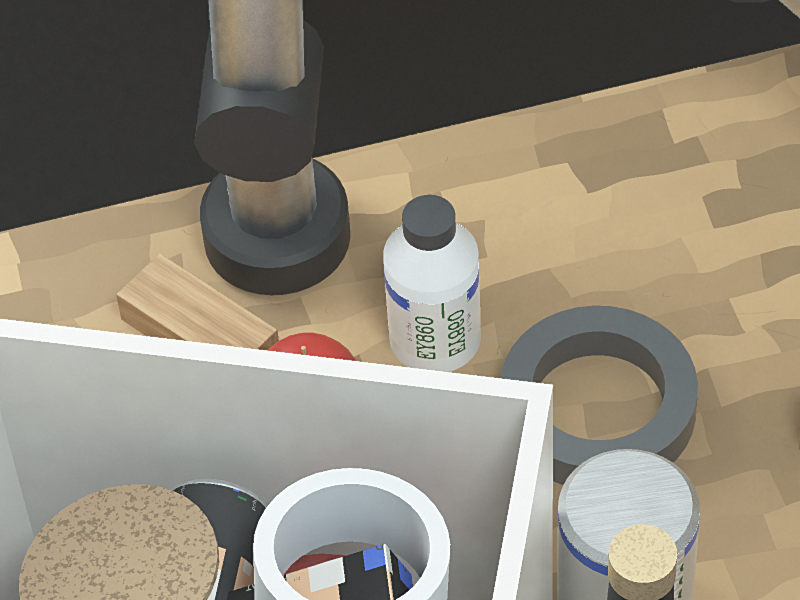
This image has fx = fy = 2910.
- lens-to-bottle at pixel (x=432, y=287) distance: 1.64 metres
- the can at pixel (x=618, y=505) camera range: 1.52 metres
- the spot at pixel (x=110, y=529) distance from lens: 1.48 metres
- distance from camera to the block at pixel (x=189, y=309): 1.71 metres
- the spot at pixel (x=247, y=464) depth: 1.52 metres
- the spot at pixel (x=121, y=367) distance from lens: 1.46 metres
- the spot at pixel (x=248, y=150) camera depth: 1.64 metres
